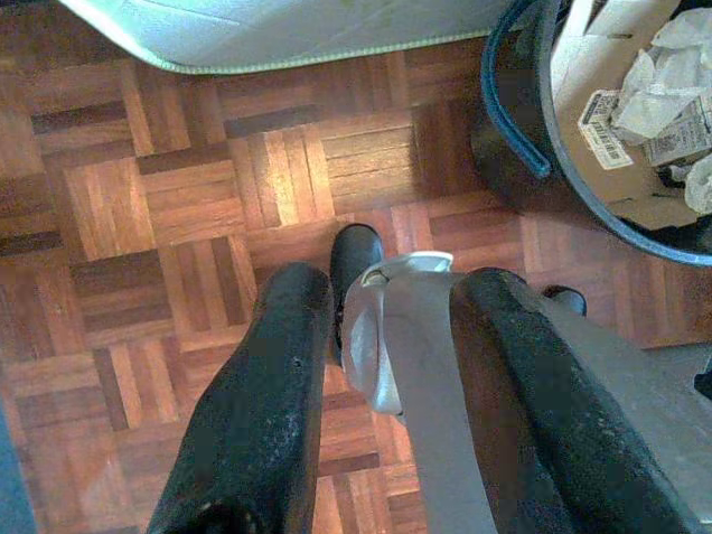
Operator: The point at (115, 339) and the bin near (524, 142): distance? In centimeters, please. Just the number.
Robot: 59.3
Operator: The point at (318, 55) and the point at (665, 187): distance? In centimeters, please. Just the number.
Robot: 44.1
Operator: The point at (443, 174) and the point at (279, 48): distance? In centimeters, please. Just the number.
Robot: 26.3
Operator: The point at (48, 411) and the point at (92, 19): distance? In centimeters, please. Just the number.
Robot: 55.2
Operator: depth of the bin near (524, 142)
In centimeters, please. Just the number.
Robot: 36.5
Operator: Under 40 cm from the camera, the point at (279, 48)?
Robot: No
